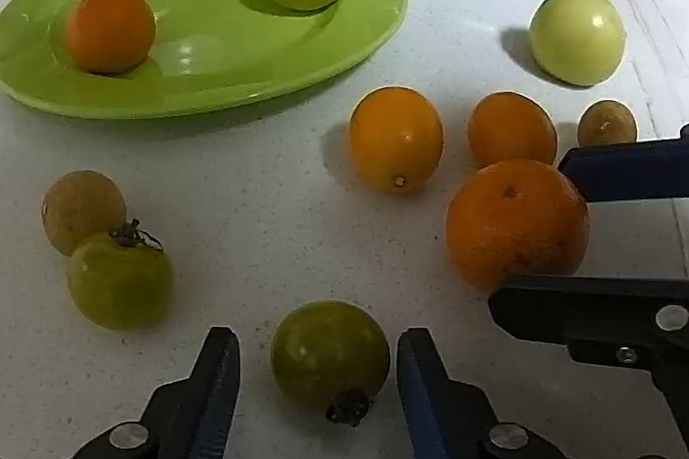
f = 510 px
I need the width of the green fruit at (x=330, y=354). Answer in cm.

2.8 cm

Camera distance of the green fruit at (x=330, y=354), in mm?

111 mm

